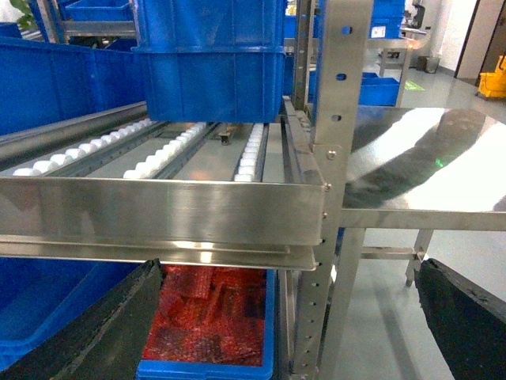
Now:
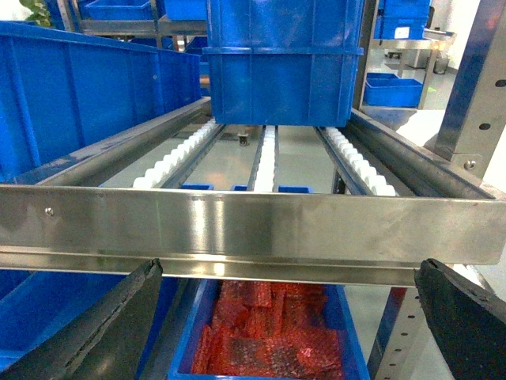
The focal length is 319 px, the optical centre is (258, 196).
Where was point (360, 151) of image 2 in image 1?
[279, 146]
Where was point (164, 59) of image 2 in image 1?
[101, 59]
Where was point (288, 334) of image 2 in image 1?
[217, 323]
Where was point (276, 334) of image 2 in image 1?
[205, 323]
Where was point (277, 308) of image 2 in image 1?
[213, 299]
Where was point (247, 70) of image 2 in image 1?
[173, 69]
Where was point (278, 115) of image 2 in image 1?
[207, 112]
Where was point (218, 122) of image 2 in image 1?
[153, 119]
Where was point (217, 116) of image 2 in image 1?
[151, 114]
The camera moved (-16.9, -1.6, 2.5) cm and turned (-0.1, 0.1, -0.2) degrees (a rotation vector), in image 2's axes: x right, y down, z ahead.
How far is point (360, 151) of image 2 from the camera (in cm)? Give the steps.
Match in image 1: (279, 146)
Lens distortion: small
With the camera's turn undone = (279, 146) rotated by (0.1, -0.1, 0.2) degrees = (279, 146)
Parallax in x = 279 - 360 = -81 px
Pixels from centre = 279 - 258 = 21 px
Depth = (focal length · move right - pixels from centre · move ahead) / parallax = (319 · (-16.9) - 21 · 2.5) / (-81) = (-5391.1 - 52.5) / (-81) = -5443.6 / (-81) = 67.2 cm
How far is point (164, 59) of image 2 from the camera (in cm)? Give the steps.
Match in image 1: (101, 59)
Lens distortion: small
With the camera's turn undone = (101, 59) rotated by (0.1, -0.1, 0.2) degrees = (101, 58)
Parallax in x = 101 - 164 = -63 px
Pixels from centre = 101 - 258 = -157 px
Depth = (focal length · move right - pixels from centre · move ahead) / parallax = (319 · (-16.9) - (-157) · 2.5) / (-63) = (-5391.1 - (-392.5)) / (-63) = -4998.6 / (-63) = 79.3 cm
